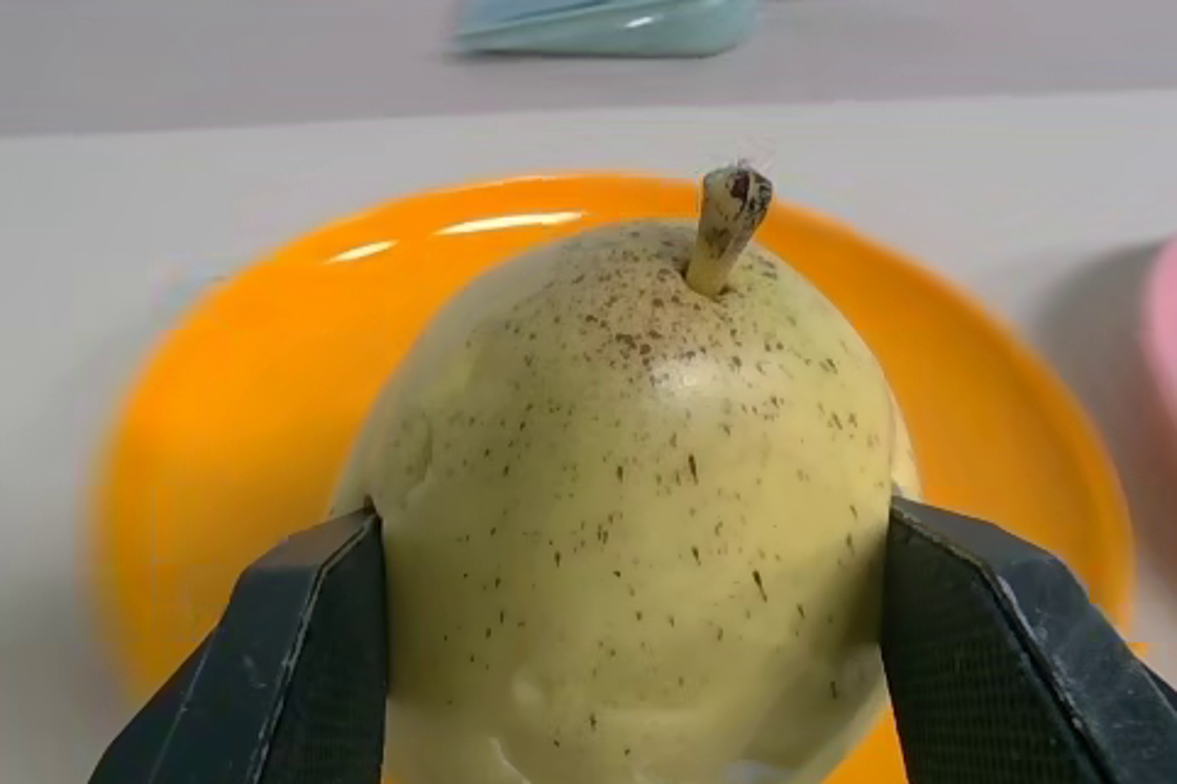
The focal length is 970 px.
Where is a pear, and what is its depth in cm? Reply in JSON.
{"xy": [631, 533], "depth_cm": 8.6}
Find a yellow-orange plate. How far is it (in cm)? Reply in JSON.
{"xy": [225, 423], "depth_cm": 20.7}
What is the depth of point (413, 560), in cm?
9.5
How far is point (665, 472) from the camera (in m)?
0.09
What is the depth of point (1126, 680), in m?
0.07
